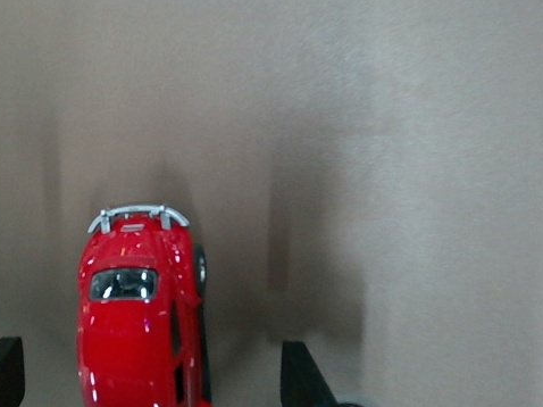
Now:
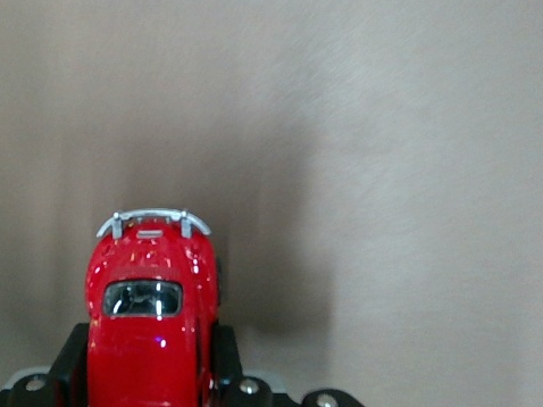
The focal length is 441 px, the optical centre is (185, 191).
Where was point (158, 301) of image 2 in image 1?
[143, 288]
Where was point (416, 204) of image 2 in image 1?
[392, 189]
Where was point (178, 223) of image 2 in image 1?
[158, 217]
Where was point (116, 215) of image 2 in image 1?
[103, 212]
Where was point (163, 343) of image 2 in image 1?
[146, 326]
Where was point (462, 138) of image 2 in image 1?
[434, 123]
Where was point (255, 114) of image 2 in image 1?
[231, 109]
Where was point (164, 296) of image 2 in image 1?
[148, 283]
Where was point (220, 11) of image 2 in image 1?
[195, 13]
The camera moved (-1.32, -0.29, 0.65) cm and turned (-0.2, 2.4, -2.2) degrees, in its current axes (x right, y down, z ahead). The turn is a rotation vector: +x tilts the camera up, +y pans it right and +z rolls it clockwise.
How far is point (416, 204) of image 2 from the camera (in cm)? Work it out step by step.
Same point in image 1: (392, 189)
Lens distortion: small
Without the rotation = (392, 189) rotated by (0.2, -2.4, 2.2) degrees = (370, 195)
Shift in x = 370 - 416 = -46 px
Pixels from centre = 370 - 185 = 185 px
Depth = (focal length * move right - pixels from centre * move ahead) / shift = (441 * (-1.32) - 185 * 0.65) / (-46) = (-582.12 - 120.25) / (-46) = -702.37 / (-46) = 15.3 cm
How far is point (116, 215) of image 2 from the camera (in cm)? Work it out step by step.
Same point in image 1: (103, 212)
Lens distortion: small
Without the rotation = (103, 212) rotated by (0.2, -2.4, 2.2) degrees = (83, 207)
Shift in x = 83 - 116 = -33 px
Pixels from centre = 83 - 185 = -102 px
Depth = (focal length * move right - pixels from centre * move ahead) / shift = (441 * (-1.32) - (-102) * 0.65) / (-33) = (-582.12 - (-66.3)) / (-33) = -515.82 / (-33) = 15.6 cm
